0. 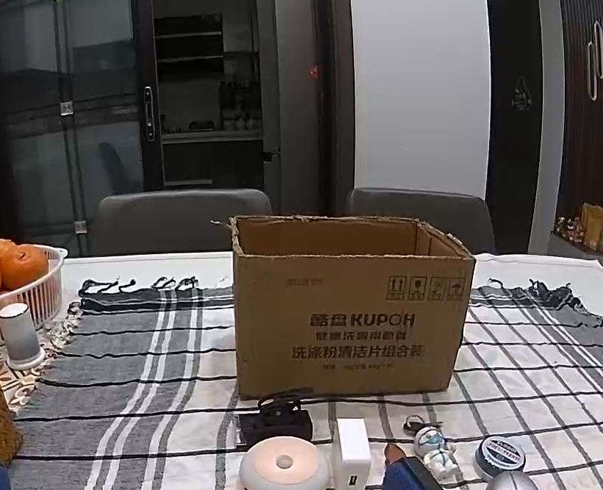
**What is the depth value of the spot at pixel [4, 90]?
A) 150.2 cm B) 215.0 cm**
A) 150.2 cm

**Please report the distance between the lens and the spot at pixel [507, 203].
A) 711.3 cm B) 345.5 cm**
B) 345.5 cm

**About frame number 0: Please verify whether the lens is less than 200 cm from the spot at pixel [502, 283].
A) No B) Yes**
B) Yes

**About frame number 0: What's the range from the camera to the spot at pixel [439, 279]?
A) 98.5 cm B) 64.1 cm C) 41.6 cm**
C) 41.6 cm

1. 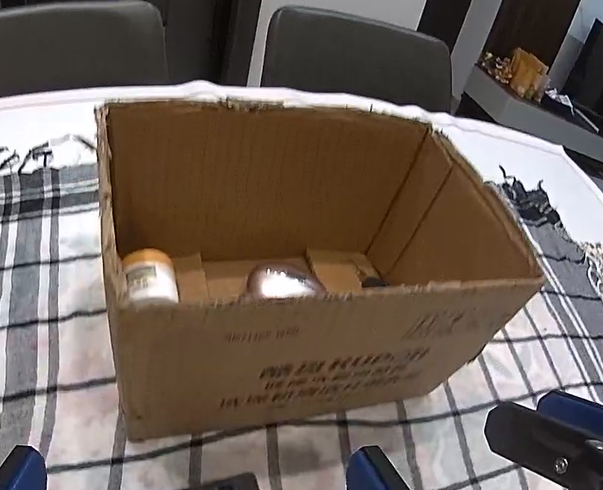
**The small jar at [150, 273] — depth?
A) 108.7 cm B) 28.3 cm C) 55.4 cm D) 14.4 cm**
B) 28.3 cm

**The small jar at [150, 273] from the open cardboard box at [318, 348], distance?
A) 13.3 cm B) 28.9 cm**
A) 13.3 cm

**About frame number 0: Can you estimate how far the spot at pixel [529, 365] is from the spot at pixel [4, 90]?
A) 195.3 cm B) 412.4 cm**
A) 195.3 cm

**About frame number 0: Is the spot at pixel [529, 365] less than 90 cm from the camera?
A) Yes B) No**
A) Yes

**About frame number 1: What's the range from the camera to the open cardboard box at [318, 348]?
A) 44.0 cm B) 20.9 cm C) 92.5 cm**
B) 20.9 cm

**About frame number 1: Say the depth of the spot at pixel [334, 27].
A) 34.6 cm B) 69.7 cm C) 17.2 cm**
B) 69.7 cm

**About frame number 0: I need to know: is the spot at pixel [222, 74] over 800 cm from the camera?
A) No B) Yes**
A) No

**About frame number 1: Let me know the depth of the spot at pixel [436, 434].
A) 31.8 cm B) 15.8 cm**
A) 31.8 cm

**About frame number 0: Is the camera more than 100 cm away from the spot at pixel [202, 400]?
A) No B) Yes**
A) No

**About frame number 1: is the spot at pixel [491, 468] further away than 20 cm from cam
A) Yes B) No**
A) Yes

